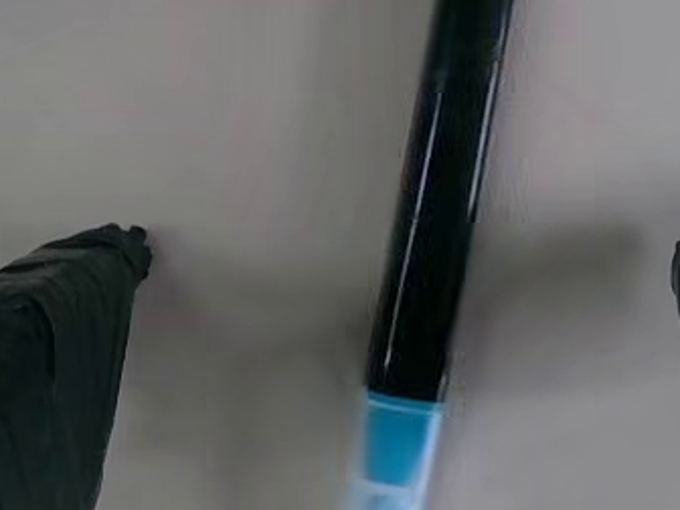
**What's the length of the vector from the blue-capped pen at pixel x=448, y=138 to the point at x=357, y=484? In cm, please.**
4.7 cm.

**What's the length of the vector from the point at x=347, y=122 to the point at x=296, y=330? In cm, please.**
2.8 cm.

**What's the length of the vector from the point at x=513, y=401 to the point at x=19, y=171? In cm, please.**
7.0 cm.

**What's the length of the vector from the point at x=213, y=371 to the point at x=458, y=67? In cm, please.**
4.9 cm.

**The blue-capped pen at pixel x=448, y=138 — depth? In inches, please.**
3.7 in.

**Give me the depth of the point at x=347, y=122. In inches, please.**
4.0 in.

